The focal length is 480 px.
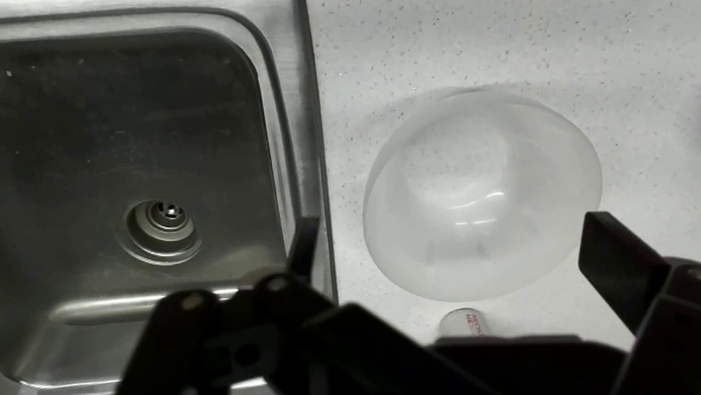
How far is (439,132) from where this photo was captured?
45.0 cm

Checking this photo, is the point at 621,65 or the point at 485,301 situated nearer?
the point at 621,65

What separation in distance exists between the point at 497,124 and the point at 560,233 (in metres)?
0.117

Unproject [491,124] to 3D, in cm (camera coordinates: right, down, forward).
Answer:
(13.3, -6.9, 44.9)

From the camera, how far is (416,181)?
478 millimetres

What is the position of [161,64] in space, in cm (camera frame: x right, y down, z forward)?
(-18.8, -13.2, 47.7)

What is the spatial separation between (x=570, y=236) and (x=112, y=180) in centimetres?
51.9

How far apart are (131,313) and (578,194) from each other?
1.960ft

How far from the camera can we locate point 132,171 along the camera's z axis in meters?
0.589

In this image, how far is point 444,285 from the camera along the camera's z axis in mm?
455

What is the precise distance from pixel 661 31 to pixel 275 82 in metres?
0.341

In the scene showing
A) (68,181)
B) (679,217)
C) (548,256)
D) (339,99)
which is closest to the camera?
(339,99)

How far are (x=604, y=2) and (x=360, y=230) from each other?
1.002ft

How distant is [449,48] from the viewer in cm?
40.6

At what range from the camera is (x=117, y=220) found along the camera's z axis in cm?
63.1

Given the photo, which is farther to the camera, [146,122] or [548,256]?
[146,122]

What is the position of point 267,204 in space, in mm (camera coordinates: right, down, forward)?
(-102, 8, 598)

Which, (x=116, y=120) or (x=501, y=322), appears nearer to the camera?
(x=116, y=120)

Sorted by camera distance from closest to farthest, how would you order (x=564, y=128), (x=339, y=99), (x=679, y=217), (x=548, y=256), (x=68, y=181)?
(x=564, y=128) → (x=339, y=99) → (x=548, y=256) → (x=679, y=217) → (x=68, y=181)

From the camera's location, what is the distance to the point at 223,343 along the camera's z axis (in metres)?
0.105

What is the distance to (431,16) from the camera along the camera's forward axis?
391 mm

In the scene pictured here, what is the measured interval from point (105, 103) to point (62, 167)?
0.370ft

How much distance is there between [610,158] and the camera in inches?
18.93
